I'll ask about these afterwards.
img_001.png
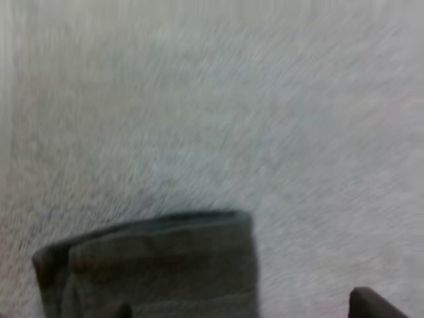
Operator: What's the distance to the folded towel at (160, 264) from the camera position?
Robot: 0.261 m
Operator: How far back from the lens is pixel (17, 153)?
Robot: 0.306 m
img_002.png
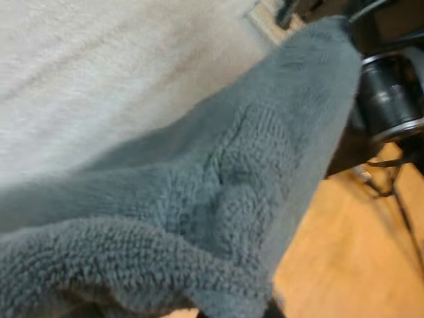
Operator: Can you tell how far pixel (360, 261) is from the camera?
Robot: 0.555 m
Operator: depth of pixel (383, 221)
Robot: 0.612 m
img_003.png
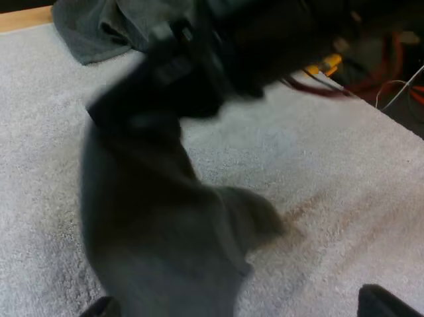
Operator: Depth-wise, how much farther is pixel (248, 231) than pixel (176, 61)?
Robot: 0.209 m
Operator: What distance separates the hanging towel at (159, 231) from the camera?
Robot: 0.366 m
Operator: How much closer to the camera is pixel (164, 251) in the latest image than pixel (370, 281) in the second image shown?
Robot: 0.207 m
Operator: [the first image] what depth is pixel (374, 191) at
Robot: 0.322 m
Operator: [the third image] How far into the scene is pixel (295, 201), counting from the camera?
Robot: 0.460 m
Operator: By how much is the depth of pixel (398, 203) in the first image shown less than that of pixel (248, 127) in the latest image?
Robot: 0.212 m
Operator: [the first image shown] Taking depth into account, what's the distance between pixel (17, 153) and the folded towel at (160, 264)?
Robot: 0.143 m
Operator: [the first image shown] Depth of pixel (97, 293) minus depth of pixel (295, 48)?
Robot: -0.125 m
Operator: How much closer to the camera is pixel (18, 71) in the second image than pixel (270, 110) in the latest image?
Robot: 0.204 m
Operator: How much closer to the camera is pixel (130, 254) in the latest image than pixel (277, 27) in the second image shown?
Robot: 0.240 m
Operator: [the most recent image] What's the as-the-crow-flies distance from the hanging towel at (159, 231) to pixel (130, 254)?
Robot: 0.032 m
